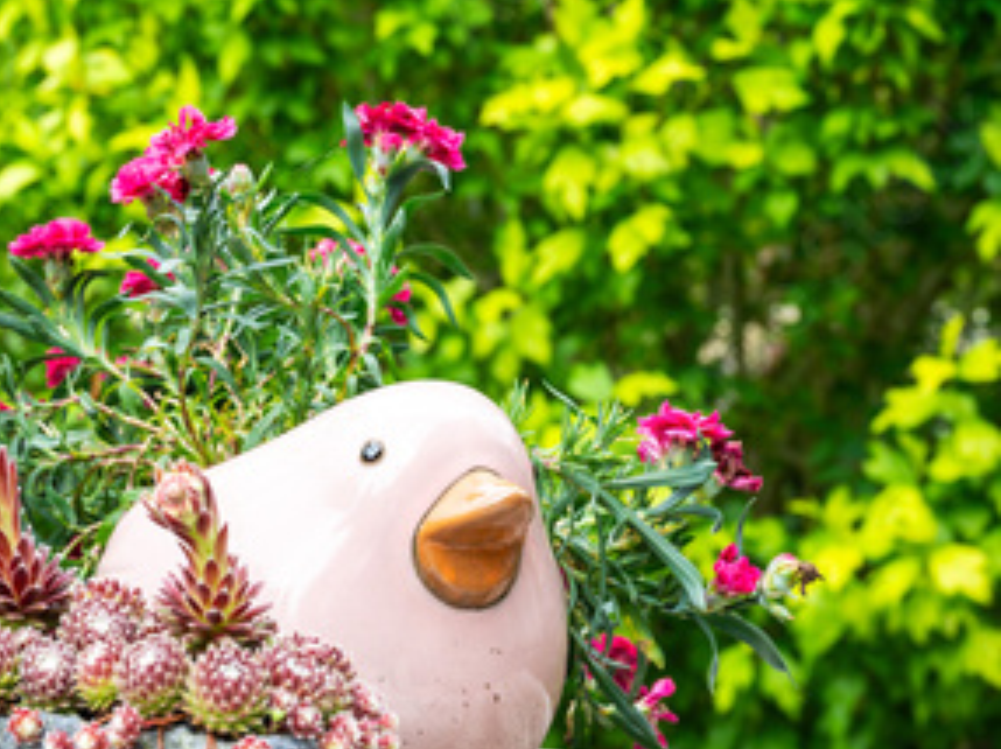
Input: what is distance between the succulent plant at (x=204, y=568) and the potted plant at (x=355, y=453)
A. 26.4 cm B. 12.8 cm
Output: B
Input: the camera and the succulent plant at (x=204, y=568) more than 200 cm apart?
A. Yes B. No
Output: B
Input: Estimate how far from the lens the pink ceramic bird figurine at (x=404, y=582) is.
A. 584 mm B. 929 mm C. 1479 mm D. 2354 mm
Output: B
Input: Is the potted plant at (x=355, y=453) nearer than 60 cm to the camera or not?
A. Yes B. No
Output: B
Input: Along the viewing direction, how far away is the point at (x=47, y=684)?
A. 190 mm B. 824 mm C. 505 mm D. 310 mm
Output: B
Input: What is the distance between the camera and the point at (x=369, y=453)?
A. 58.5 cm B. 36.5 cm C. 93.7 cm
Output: C
